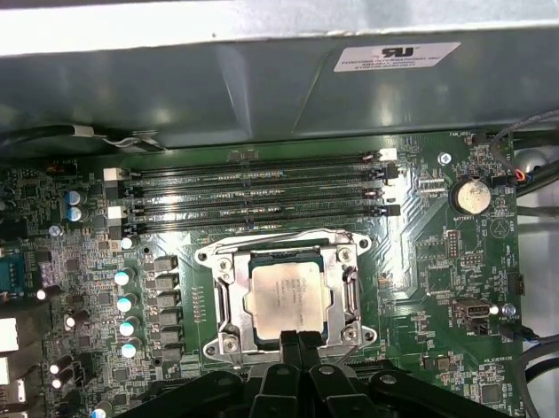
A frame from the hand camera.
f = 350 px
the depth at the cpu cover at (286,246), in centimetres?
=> I'd say 20.2 centimetres.
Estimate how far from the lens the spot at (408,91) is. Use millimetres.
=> That's 127 millimetres.
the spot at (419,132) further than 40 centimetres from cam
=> no
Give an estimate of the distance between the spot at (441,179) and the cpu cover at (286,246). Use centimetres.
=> Somewhere around 10.1 centimetres.
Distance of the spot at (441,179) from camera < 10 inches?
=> yes
